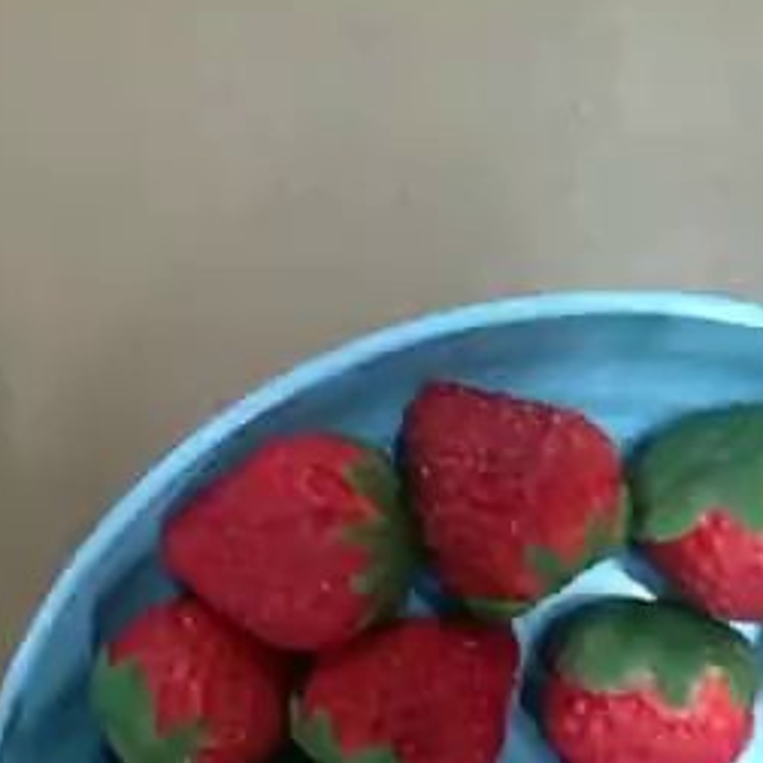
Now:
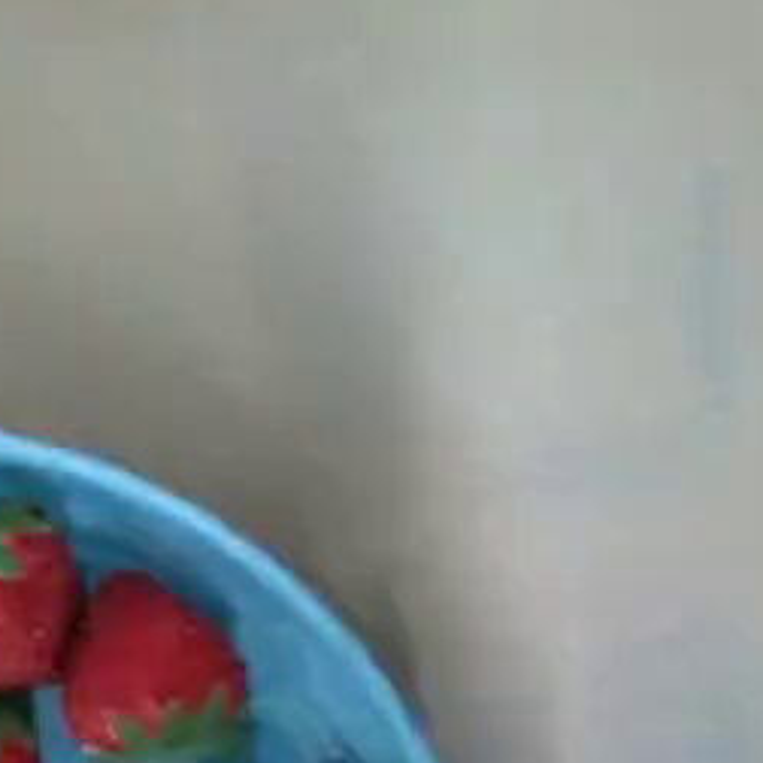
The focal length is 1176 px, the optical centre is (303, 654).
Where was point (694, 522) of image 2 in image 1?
out of view
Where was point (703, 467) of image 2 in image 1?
out of view
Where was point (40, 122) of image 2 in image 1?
out of view
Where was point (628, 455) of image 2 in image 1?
out of view
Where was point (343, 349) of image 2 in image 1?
out of view
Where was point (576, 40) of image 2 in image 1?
out of view
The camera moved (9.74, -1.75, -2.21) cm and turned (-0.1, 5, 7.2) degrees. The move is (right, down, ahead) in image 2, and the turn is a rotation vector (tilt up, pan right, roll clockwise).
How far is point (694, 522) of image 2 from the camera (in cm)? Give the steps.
Same point in image 1: out of view, so can't triangulate
Depth ≈ 21.0 cm
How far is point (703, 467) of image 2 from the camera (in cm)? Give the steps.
Same point in image 1: out of view, so can't triangulate
Depth ≈ 20.8 cm
